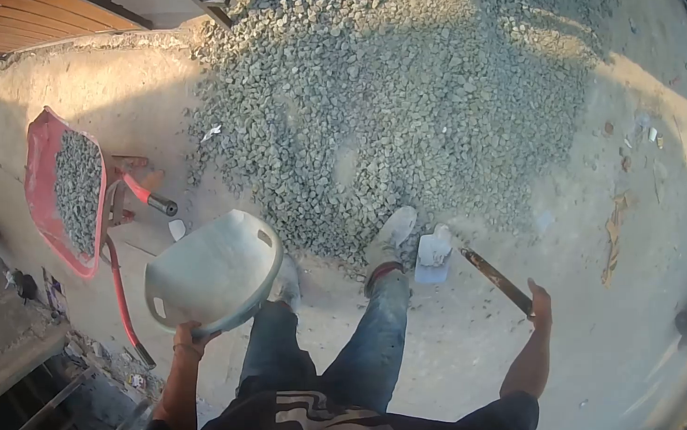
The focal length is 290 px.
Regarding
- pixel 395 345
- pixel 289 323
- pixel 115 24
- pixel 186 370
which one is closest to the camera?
pixel 186 370

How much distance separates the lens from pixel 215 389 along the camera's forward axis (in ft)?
5.242

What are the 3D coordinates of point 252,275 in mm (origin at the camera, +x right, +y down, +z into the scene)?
(-264, 180, 801)

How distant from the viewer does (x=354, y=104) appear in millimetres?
1022

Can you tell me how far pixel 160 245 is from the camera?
1292 mm

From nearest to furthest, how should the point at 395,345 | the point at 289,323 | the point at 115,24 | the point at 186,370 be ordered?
the point at 186,370
the point at 395,345
the point at 289,323
the point at 115,24

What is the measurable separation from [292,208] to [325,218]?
0.458 feet

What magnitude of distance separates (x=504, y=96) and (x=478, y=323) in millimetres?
1111

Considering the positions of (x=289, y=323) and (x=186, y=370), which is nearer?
(x=186, y=370)

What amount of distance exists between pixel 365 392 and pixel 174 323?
501 mm

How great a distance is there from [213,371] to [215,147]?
4.529ft

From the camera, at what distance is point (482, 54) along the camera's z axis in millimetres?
814

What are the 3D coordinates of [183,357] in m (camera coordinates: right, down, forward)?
(-0.300, 0.282, 0.444)

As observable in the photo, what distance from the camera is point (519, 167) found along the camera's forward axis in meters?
1.070

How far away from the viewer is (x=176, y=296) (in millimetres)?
719

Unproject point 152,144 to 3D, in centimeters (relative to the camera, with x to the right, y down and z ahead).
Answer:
(-96.1, -35.7, 119.5)

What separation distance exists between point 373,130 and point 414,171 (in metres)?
0.222

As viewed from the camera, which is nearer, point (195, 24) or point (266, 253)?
point (266, 253)

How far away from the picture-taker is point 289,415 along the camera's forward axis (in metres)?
0.274

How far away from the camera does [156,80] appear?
3.641 feet

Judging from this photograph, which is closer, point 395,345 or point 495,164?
point 395,345

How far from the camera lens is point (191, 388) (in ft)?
1.326

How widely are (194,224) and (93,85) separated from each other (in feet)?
3.696
